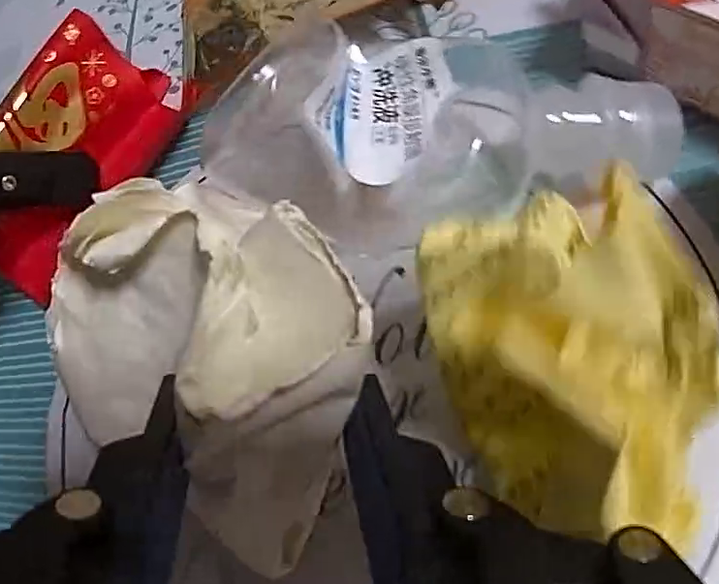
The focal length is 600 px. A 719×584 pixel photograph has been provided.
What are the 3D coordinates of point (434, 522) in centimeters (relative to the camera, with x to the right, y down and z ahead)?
(1.2, 3.3, 8.1)

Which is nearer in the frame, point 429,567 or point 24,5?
point 429,567

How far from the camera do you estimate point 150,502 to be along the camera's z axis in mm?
80

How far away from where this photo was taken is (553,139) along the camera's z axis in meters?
0.135

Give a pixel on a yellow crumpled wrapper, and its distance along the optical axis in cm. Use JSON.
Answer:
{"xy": [568, 345], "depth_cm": 9.1}

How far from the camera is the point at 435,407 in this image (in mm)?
143

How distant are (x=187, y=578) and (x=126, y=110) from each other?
151 millimetres

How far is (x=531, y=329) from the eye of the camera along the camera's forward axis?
96 millimetres

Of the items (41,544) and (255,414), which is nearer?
(41,544)

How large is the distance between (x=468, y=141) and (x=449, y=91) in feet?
0.047

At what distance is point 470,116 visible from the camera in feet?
0.452

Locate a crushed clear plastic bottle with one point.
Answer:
[391,111]

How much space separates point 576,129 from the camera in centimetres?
13.3

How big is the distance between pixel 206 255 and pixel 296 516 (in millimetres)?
54

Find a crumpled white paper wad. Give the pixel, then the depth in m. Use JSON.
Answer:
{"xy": [237, 326], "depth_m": 0.105}

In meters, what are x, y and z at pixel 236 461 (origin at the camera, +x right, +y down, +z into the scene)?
(-0.022, 0.032, 0.105)

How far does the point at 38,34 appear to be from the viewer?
0.276 m

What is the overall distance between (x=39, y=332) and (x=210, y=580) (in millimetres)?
107

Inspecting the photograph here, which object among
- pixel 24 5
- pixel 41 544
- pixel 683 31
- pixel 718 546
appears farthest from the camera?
pixel 24 5

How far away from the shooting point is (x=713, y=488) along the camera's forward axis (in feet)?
0.381
